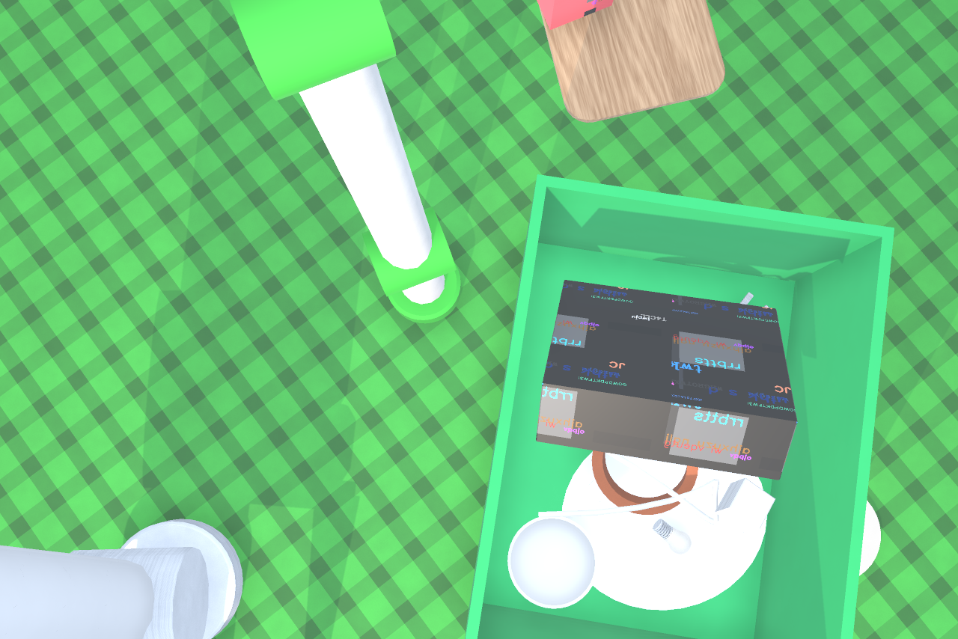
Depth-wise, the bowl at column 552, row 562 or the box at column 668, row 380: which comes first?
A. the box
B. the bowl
A
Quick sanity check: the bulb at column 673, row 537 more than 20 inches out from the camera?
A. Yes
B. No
A
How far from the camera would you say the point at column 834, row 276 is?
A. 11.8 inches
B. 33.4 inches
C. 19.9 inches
B
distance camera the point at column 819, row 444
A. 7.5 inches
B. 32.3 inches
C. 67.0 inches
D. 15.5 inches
B
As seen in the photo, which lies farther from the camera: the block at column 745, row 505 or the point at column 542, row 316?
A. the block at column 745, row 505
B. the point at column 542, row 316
B
